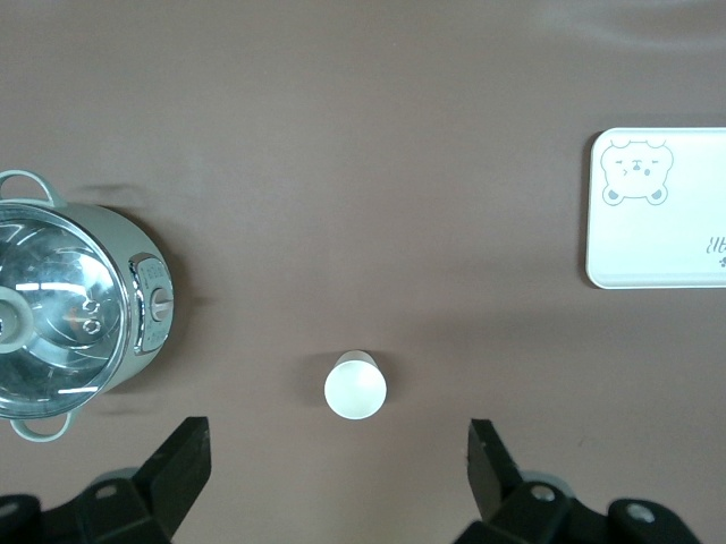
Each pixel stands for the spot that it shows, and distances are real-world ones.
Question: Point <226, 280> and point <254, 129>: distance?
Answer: approximately 210 mm

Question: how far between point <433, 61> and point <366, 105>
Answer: approximately 107 mm

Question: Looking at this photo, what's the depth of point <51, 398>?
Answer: approximately 506 mm

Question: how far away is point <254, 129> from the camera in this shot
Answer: approximately 591 mm

